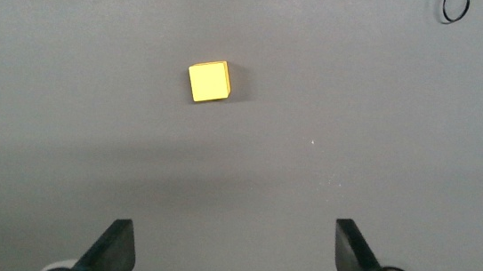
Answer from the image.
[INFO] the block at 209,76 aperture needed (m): 0.05
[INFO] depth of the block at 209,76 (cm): 48
